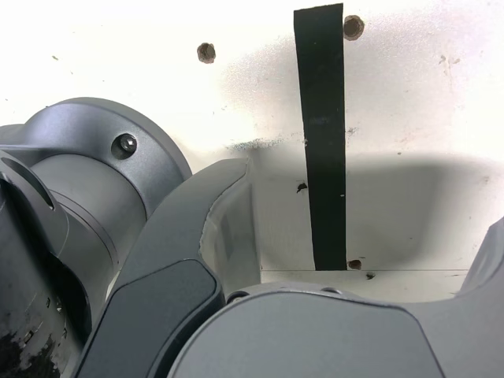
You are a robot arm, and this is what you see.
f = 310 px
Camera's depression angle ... 58°
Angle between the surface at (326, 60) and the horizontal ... 0°
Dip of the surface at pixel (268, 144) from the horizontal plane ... 0°
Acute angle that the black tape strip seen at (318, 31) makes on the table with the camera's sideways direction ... 81°
